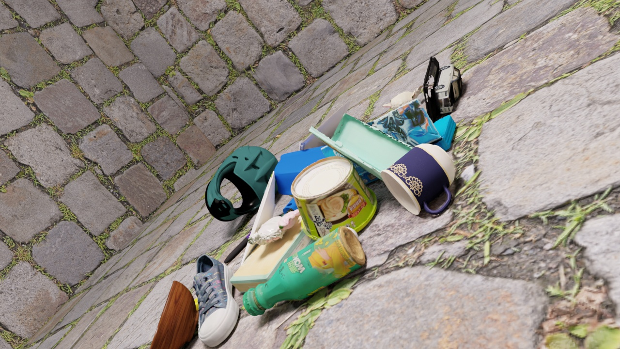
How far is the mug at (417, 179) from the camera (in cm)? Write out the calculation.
Opposite edges: (381, 175), (455, 175)
Physical span ≈ 11.3 cm
Apparent span = 455 - 381 = 74 px
Focal length ≈ 440 px
Distance from the camera = focal length * physical span / apparent span = 440 * 11.3 / 74 = 67.2 cm
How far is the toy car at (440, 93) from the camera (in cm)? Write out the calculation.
Opposite edges: (450, 64), (434, 121)
Physical span ≈ 13.0 cm
Apparent span = sqrt((450 - 434)^2 + (121 - 64)^2) = 59 px
Distance from the camera = focal length * physical span / apparent span = 440 * 13.0 / 59 = 96.9 cm
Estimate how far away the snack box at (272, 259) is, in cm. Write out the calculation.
Opposite edges: (232, 284), (300, 224)
Physical span ≈ 18.1 cm
Apparent span = sqrt((300 - 232)^2 + (284 - 224)^2) = 91 px
Distance from the camera = focal length * physical span / apparent span = 440 * 18.1 / 91 = 87.5 cm
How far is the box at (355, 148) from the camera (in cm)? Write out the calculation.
Opposite edges: (309, 130), (383, 179)
Physical span ≈ 15.4 cm
Apparent span = sqrt((383 - 309)^2 + (179 - 130)^2) = 89 px
Distance from the camera = focal length * physical span / apparent span = 440 * 15.4 / 89 = 76.1 cm
